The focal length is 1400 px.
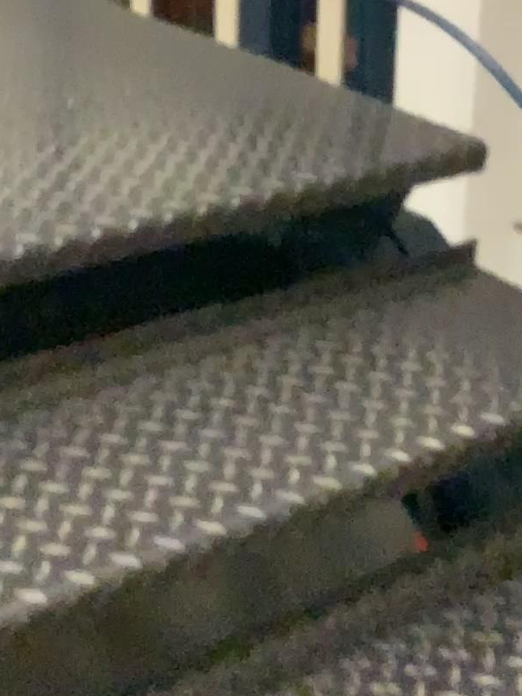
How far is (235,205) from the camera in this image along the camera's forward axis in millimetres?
1552

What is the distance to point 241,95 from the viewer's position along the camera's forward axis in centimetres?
187

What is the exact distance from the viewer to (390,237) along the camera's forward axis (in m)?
1.80

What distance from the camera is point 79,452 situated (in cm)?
138

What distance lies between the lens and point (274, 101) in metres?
1.84

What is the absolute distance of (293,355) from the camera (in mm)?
1595

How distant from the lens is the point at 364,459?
141 centimetres

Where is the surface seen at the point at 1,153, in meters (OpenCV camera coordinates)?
(-0.31, -0.23, 1.64)

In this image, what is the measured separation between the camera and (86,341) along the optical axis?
1.65m

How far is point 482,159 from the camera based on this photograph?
1813 millimetres
